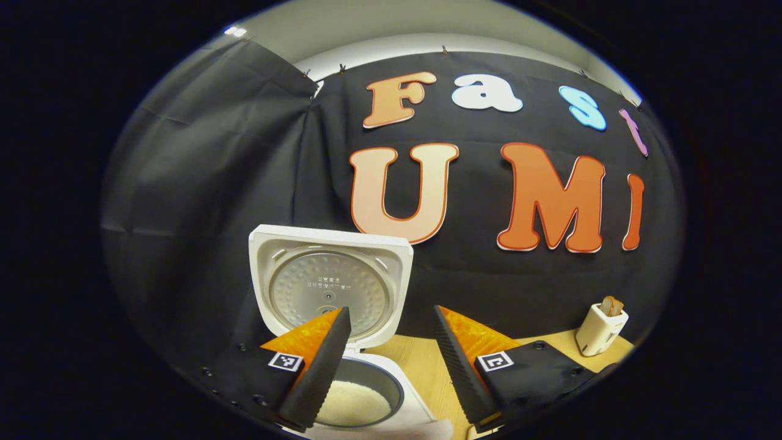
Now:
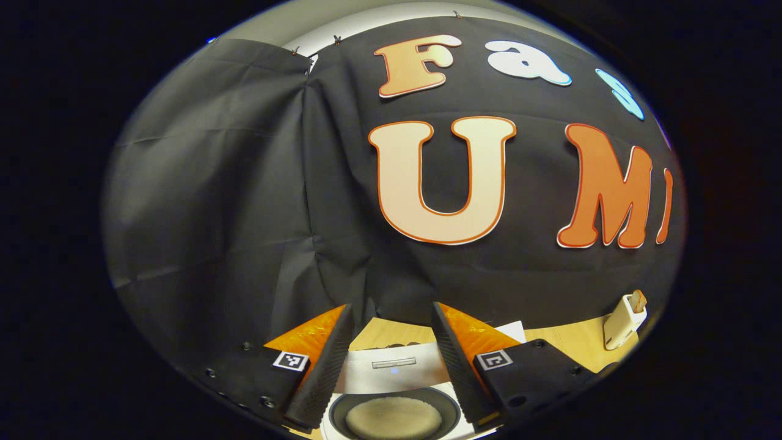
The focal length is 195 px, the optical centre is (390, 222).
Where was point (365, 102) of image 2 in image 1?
[352, 129]
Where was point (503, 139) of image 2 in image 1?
[447, 160]
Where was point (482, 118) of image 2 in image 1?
[434, 145]
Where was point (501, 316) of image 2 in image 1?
hidden
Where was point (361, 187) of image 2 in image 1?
[338, 198]
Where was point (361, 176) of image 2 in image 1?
[339, 188]
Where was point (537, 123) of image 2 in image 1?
[478, 146]
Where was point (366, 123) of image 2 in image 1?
[350, 146]
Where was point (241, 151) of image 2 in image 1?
[249, 155]
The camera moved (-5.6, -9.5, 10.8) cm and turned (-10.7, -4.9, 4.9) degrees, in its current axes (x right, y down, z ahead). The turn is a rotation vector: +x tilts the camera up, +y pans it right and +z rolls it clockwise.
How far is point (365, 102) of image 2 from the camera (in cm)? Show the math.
Match in image 1: (352, 129)
Lens distortion: too large to triangulate
Depth ≈ 48.4 cm
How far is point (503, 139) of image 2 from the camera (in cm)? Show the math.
Match in image 1: (447, 160)
Lens distortion: too large to triangulate
Depth ≈ 32.2 cm
